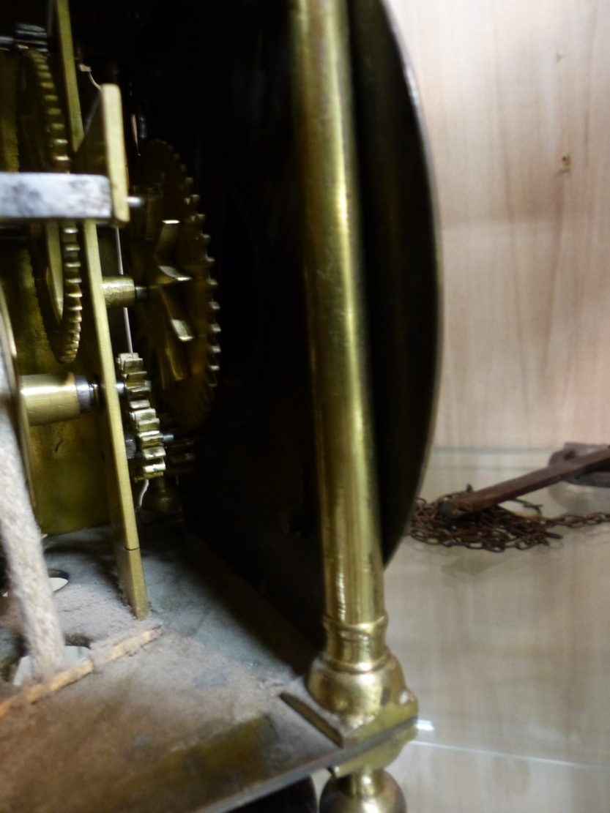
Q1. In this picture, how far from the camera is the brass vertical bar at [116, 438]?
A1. 0.193 m

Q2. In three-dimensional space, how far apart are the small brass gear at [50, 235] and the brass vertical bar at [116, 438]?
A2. 0.047 m

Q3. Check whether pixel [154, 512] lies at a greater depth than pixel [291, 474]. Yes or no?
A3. yes

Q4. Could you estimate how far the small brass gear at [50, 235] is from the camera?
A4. 0.206 m

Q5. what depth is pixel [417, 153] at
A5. 0.156 m

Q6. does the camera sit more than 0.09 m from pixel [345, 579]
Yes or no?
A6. yes

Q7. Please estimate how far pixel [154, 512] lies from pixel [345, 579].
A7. 0.094 m

